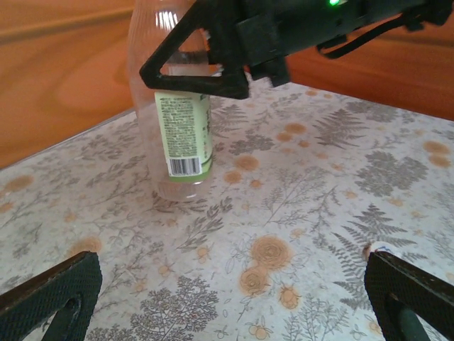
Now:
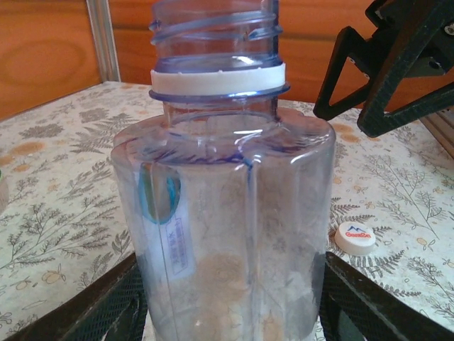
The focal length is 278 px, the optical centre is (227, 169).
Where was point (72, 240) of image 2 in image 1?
[185, 203]
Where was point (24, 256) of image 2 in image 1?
[159, 206]
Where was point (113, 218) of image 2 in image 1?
[211, 194]
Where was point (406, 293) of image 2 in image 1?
hidden
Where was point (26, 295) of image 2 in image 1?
[158, 229]
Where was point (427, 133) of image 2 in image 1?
out of view
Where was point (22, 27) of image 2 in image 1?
hidden
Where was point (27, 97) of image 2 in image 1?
hidden
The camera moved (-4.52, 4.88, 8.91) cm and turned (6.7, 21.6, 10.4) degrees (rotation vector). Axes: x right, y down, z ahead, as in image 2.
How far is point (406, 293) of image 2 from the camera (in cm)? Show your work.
Match in image 1: hidden, so can't triangulate
Depth ≈ 20.6 cm
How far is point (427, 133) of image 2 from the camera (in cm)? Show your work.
Match in image 1: out of view, so can't triangulate
Depth ≈ 47.1 cm
